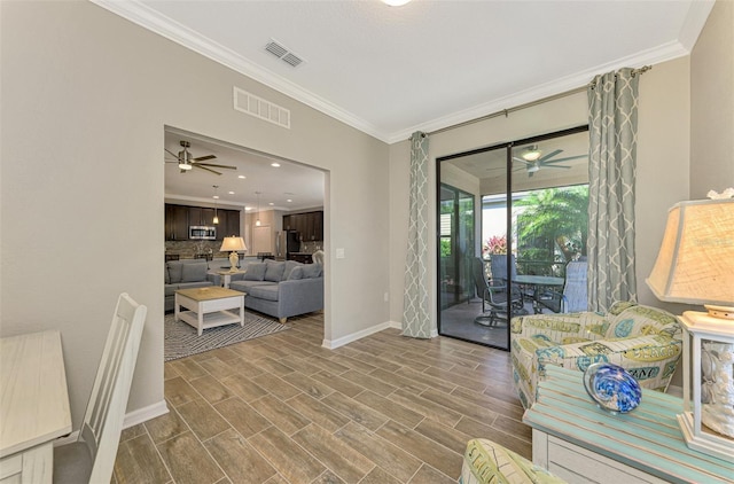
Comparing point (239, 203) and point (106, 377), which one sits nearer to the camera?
point (106, 377)

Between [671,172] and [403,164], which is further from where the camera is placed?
[403,164]

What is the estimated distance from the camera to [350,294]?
3.54 meters

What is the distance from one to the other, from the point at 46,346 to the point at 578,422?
2.34 metres

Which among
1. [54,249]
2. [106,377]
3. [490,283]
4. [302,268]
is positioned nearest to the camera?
[106,377]

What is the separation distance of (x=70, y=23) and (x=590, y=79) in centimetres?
405

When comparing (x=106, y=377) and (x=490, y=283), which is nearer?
(x=106, y=377)

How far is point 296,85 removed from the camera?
2.80 metres

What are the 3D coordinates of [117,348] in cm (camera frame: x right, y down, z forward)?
(-110, 47, 119)

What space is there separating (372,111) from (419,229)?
1626 millimetres

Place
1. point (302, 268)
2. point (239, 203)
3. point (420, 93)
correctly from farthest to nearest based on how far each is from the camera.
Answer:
point (239, 203)
point (302, 268)
point (420, 93)

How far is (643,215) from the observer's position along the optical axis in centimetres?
234

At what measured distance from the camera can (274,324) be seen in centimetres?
439

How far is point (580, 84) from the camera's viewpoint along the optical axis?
263 cm

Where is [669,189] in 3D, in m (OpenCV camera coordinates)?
(2.51, -0.43, 2.24)

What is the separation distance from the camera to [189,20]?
1.98 m

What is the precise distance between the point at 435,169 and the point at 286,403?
324cm

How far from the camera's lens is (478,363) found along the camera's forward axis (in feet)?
9.38

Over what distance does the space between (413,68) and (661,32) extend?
1.90m

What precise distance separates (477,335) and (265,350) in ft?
8.82

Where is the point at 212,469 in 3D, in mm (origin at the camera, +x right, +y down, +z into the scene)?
(-866, 1279, 1517)

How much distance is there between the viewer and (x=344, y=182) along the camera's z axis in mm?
3461

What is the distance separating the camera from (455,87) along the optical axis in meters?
2.84
